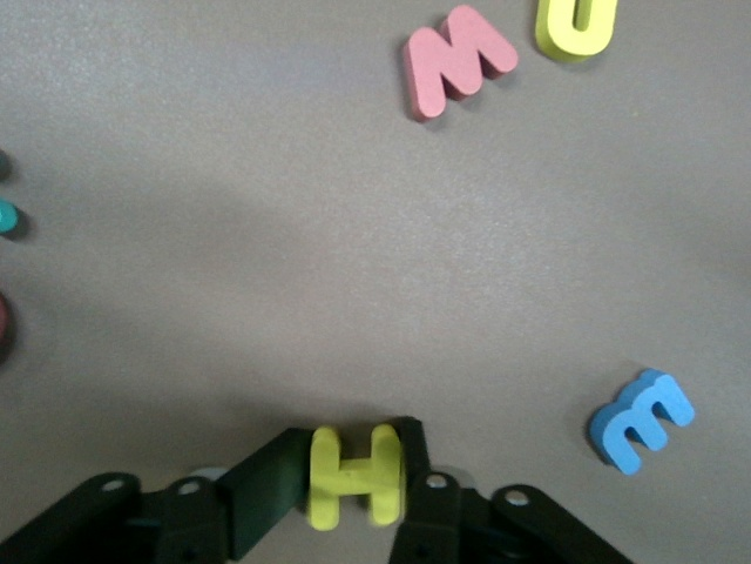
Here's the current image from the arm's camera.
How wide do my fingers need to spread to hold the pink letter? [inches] 0.9
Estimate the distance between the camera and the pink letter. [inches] 5.3
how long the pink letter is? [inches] 1.2
